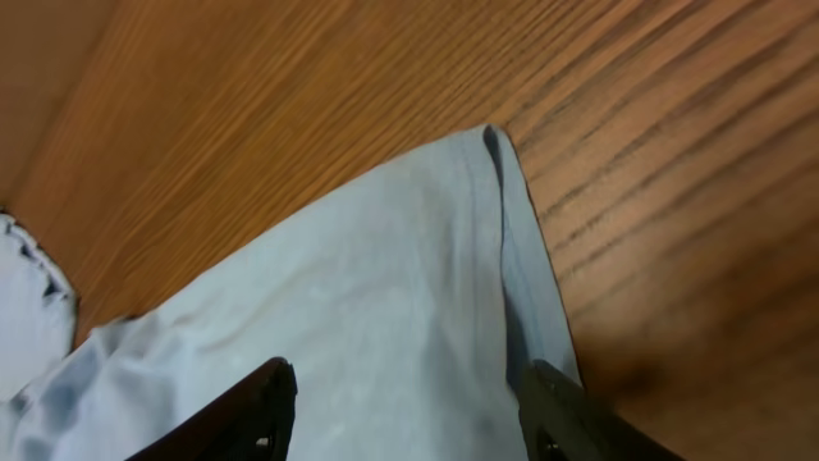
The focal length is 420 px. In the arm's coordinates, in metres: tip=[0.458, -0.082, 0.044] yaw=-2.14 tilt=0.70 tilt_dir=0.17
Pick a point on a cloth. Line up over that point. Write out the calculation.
Cloth: pixel (374, 292)
Spot straight below the gripper: (481, 341)
Gap right in the image ~ -0.044 m
Gap up in the image ~ 0.015 m
Image right, in the arm's axes = (cos(yaw), sin(yaw)) = (cos(-2.14), sin(-2.14)) = (-0.539, -0.842)
Image up, in the arm's axes = (-sin(yaw), cos(yaw)) = (0.842, -0.539)
Move = gap right * image right + gap up * image up = -0.044 * (-0.539, -0.842) + 0.015 * (0.842, -0.539) = (0.036, 0.029) m
Target = tip + move = (0.458, -0.082) + (0.036, 0.029) = (0.494, -0.053) m
Length of the move = sqrt(0.036**2 + 0.029**2) = 0.046 m
Lined up to begin with (within 0.02 m)? 0.046 >= 0.02, so no
